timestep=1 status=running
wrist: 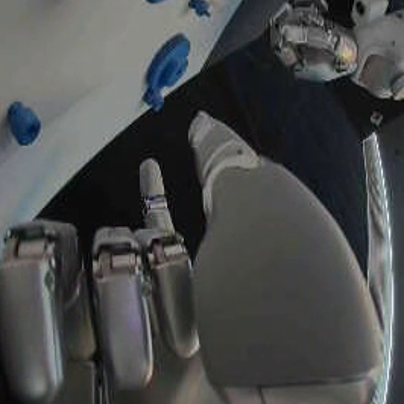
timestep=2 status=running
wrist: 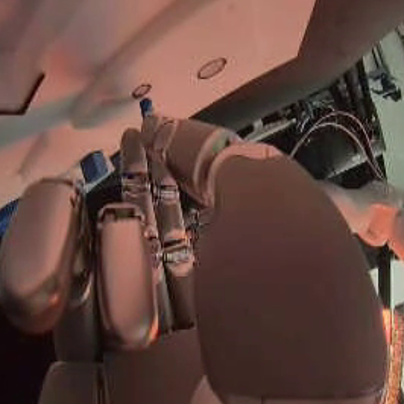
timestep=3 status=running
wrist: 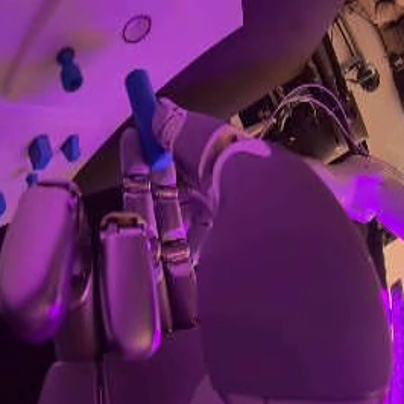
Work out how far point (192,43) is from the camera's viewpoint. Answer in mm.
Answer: roughly 183 millimetres
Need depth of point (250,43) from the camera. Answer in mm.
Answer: roughly 248 millimetres
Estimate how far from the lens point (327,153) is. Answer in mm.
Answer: roughly 1239 millimetres
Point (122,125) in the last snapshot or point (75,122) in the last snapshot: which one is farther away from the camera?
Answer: point (122,125) in the last snapshot
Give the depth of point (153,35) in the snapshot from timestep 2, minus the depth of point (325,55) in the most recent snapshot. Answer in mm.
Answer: -390 millimetres
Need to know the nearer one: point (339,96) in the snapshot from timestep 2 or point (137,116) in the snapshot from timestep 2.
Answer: point (137,116) in the snapshot from timestep 2
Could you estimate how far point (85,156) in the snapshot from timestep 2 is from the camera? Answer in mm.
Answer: roughly 162 millimetres
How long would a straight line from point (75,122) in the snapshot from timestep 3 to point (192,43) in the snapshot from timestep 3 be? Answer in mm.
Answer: roughly 129 millimetres
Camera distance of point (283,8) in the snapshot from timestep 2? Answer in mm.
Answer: roughly 101 millimetres
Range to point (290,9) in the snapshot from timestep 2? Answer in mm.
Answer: roughly 105 millimetres
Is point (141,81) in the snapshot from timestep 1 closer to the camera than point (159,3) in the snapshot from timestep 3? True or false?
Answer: false
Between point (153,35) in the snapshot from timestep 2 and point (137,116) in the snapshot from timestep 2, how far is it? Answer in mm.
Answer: roughly 76 millimetres
